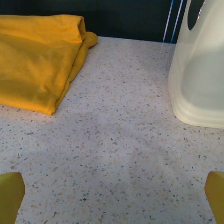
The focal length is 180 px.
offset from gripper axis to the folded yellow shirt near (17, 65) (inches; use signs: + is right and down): (-6.0, -0.5)
